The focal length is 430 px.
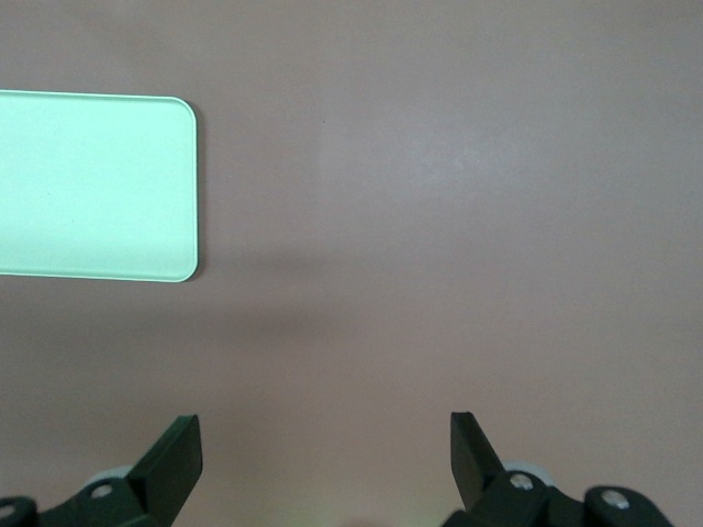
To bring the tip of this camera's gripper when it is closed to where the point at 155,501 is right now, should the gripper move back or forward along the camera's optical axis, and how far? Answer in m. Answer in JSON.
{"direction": "back", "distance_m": 0.048}

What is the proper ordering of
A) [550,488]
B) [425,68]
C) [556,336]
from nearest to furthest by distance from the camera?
[550,488], [425,68], [556,336]

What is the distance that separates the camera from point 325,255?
0.630m

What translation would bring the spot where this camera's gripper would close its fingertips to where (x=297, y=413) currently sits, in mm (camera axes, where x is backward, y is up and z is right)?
(-505, -174, -79)

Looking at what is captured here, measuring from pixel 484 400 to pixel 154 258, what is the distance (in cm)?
54.9

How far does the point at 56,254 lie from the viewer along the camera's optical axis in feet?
2.078

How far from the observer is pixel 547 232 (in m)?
0.617

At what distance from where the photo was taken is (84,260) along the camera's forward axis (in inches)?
25.00

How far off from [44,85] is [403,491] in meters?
0.819

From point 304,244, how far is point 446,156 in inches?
9.46

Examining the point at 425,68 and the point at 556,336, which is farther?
the point at 556,336

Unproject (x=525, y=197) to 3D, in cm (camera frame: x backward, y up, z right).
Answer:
(-61.1, 9.8, 24.7)

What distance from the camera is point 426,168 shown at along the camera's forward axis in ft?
1.996

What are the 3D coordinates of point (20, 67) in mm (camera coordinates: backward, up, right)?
(-599, 281, -474)

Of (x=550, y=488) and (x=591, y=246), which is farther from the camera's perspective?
(x=591, y=246)

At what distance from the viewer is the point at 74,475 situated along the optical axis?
693 mm

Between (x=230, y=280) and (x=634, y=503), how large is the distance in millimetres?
601

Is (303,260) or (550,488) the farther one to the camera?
(303,260)

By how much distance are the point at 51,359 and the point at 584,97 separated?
0.891 metres

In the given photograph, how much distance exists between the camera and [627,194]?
0.607 metres

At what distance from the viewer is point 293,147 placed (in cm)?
60.8

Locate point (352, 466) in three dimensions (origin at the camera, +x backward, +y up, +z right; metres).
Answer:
(-0.680, -0.323, -0.003)

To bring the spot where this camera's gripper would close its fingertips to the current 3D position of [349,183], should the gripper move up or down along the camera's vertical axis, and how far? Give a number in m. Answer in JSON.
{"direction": "up", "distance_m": 0.177}

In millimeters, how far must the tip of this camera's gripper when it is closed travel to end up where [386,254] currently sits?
474

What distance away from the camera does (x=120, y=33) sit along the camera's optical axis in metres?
0.590

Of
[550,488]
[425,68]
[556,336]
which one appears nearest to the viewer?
[550,488]

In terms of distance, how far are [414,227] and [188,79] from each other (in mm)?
385
